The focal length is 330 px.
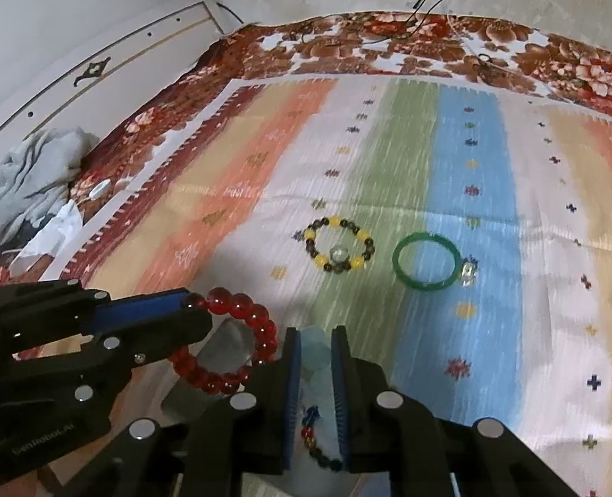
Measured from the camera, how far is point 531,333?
0.240m

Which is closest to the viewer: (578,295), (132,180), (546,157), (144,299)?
(144,299)

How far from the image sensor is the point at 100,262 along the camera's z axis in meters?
0.413

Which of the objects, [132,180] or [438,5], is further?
[438,5]

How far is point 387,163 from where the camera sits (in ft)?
1.441

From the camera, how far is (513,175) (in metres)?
0.376

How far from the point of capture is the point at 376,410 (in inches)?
2.89

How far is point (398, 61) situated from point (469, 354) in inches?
28.43

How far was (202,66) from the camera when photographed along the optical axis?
3.113ft

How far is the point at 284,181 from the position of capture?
45.4 centimetres

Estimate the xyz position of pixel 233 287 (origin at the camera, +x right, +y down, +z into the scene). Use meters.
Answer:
(-0.078, 0.041, 0.343)

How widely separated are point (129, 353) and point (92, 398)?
0.031 metres

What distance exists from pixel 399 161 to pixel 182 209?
323mm

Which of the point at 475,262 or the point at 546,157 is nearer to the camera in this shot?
the point at 475,262

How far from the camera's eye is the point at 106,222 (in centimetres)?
48.5

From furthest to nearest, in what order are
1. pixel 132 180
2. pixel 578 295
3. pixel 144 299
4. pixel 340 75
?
pixel 340 75
pixel 132 180
pixel 578 295
pixel 144 299

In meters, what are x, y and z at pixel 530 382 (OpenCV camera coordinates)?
(0.190, 0.113, 0.211)

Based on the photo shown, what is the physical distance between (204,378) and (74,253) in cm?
43.4

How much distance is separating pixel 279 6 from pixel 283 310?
1179mm

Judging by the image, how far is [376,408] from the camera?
7.4cm

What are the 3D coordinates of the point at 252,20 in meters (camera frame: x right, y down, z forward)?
(-0.223, -0.913, 1.067)

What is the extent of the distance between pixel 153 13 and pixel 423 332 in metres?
1.252

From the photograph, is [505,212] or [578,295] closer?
[578,295]
